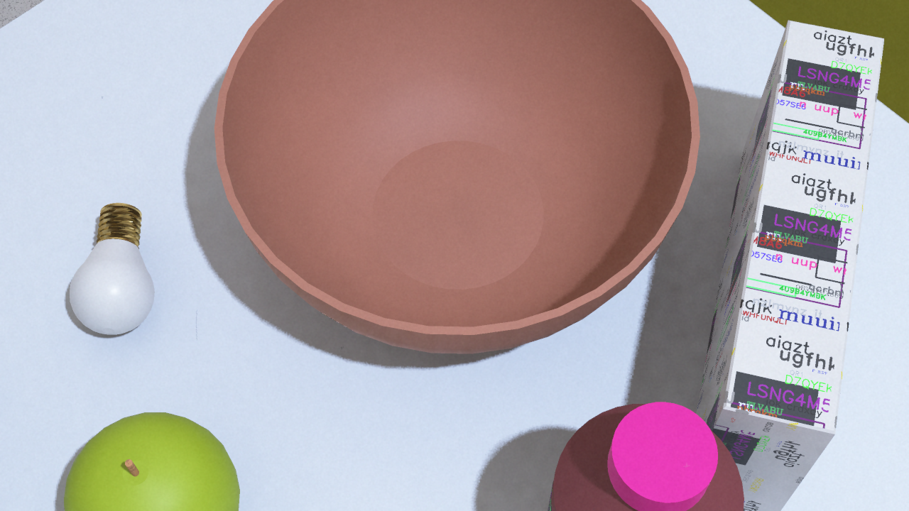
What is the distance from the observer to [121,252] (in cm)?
51.2

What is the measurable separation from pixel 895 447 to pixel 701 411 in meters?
0.080

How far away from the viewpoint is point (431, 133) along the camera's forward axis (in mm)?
562

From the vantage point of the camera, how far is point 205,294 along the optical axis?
20.98 inches

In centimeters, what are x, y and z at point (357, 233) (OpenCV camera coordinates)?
(-4.0, -0.9, 53.9)

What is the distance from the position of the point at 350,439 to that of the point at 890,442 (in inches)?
8.12

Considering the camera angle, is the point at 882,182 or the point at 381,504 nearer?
the point at 381,504

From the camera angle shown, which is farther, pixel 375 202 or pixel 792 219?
pixel 375 202

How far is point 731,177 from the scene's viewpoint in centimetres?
55.7

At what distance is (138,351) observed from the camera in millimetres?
521

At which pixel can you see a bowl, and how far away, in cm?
(456, 160), 55.8 cm

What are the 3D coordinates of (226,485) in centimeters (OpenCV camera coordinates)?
(-7.9, 7.9, 45.4)

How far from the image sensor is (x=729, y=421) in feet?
1.373

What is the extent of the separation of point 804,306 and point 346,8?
0.224 metres

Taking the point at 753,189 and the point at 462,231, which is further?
the point at 462,231

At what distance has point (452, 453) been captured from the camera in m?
0.501

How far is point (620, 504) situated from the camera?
38.2cm

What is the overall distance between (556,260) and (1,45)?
10.67 inches
